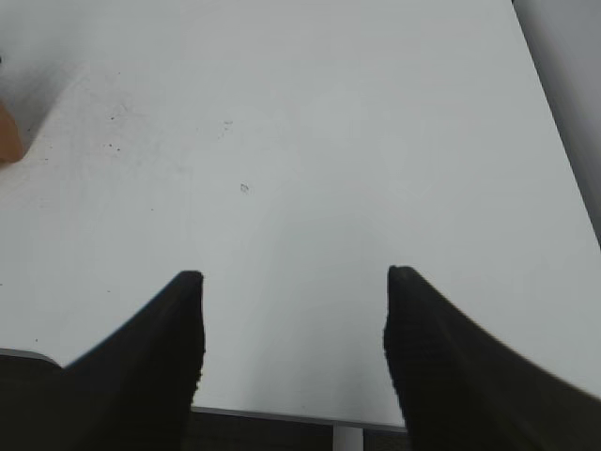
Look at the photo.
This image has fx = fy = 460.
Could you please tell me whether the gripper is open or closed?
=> It is open.
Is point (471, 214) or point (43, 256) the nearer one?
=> Point (43, 256)
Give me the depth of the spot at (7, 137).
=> About 39 cm
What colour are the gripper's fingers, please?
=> The gripper's fingers are black.
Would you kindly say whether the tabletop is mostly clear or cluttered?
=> Mostly clear.
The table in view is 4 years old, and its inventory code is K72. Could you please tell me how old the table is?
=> 4 years old.
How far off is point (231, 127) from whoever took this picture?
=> About 45 cm
